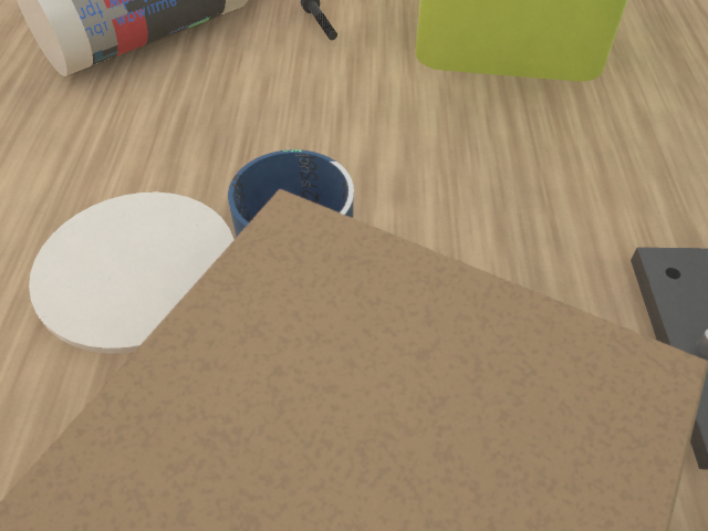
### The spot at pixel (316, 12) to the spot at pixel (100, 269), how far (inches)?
8.5 inches

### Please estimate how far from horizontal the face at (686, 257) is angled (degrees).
0 deg

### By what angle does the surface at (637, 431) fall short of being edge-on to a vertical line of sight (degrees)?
90 deg

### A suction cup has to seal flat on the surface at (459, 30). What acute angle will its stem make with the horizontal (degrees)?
0 deg

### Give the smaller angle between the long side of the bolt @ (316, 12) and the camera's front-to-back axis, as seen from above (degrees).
22 deg

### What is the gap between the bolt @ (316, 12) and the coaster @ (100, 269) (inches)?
5.8 inches

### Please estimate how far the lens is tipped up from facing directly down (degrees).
40 deg

